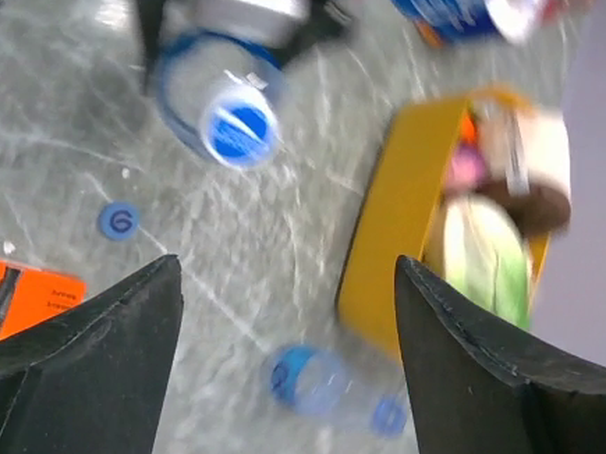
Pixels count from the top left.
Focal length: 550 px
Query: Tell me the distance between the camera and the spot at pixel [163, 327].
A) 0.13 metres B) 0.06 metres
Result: A
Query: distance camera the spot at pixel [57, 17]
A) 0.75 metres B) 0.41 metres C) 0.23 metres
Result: B
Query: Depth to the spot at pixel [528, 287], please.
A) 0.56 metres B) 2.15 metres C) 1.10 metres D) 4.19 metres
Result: A
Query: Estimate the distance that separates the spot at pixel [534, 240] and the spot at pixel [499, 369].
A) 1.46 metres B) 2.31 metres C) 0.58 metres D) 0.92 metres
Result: C
